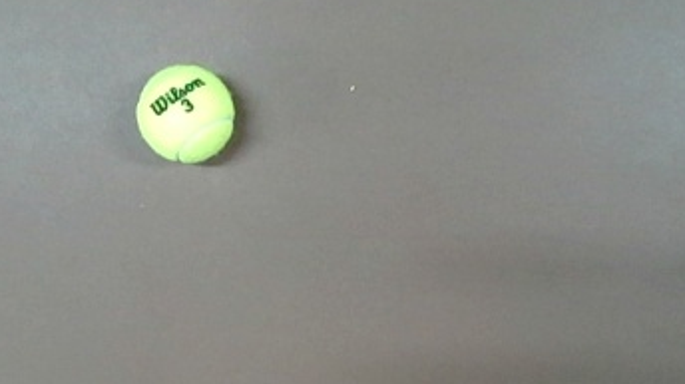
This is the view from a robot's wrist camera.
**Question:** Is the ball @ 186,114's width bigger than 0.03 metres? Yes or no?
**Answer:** Yes

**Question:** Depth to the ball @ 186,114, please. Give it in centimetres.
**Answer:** 52 centimetres from the camera.

